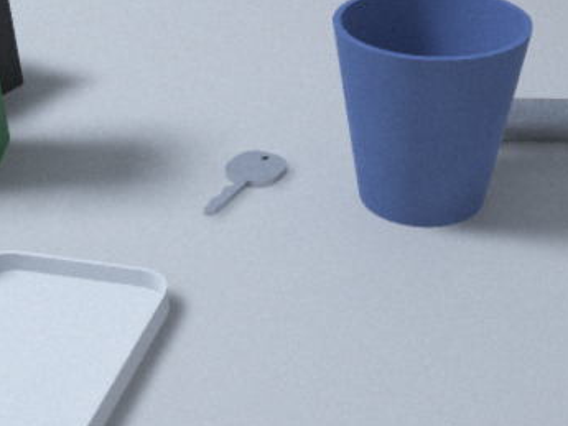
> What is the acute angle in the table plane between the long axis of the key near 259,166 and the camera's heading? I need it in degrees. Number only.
30
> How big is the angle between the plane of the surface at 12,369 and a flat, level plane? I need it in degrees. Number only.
0
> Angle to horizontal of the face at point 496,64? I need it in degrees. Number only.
82
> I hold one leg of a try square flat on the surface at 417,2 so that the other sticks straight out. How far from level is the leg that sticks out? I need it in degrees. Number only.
9
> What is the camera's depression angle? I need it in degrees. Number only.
33
